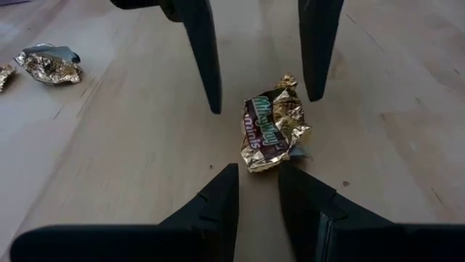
Does hugging the left side of the frame give less or more clearance from the gold-wrapped candy near (49, 62) than hugging the right side? less
If you read the image row by row starting at the bottom edge, which of the gold wrapper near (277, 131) or the gold-wrapped candy near (49, 62) comes up first? the gold wrapper
I want a half-size crop that excludes the gold-wrapped candy near (49, 62). Which half do I discard, left or right? left
Would the gold wrapper need a longer hook than the gold-wrapped candy near (49, 62) to pull it in to the camera? no
